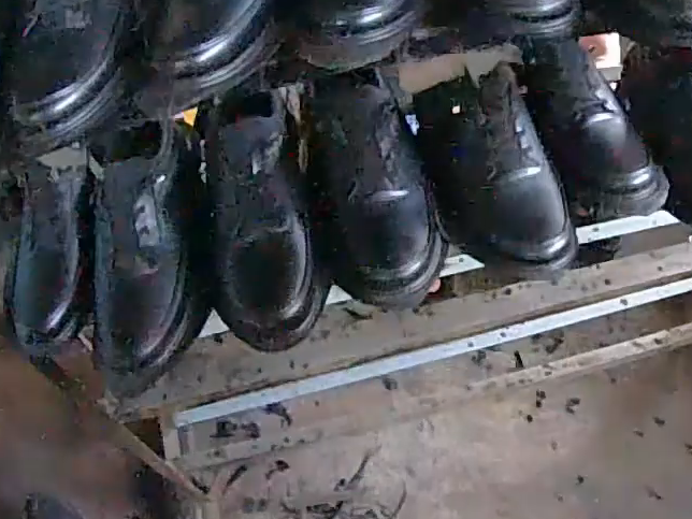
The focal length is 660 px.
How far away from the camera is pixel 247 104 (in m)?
0.638

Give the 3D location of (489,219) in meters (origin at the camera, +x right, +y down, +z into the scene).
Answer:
(0.134, -0.038, 0.607)

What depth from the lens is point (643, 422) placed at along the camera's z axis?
1.213 m

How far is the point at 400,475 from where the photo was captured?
1.253 meters

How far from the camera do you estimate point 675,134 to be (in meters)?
0.598

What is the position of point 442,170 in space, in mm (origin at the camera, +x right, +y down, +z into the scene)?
(90, -84, 616)

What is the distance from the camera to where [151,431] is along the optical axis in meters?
1.097

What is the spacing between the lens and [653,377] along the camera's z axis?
48.87 inches

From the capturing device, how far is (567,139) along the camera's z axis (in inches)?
23.91

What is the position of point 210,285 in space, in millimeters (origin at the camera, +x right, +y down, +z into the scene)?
(-125, 22, 595)

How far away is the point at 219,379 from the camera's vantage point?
1.067 m

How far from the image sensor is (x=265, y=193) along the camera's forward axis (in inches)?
23.99
